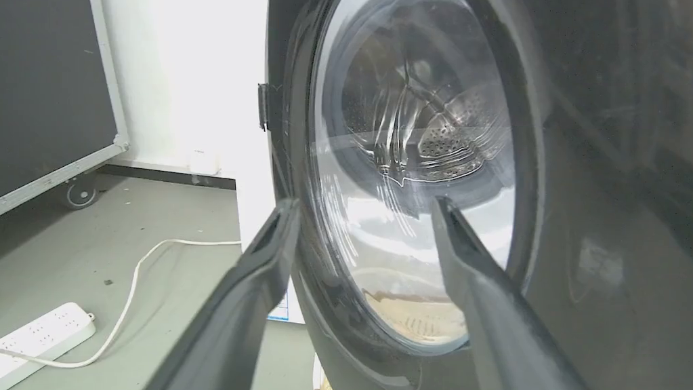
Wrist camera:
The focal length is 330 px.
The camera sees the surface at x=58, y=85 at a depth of 88 centimeters.
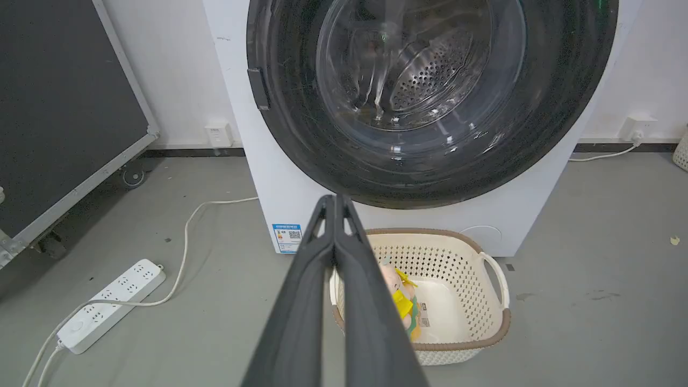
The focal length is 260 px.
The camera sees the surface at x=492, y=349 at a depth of 51 centimeters.
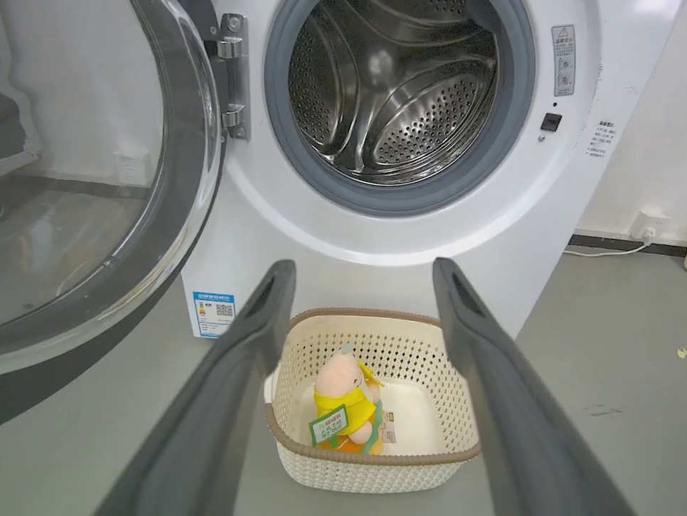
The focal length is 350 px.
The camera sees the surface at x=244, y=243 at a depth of 54 centimeters.
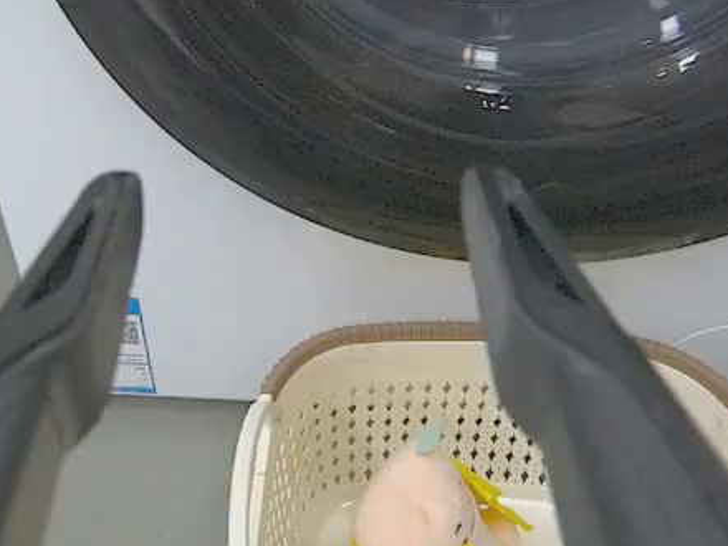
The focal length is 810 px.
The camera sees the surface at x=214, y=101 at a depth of 40 centimeters.
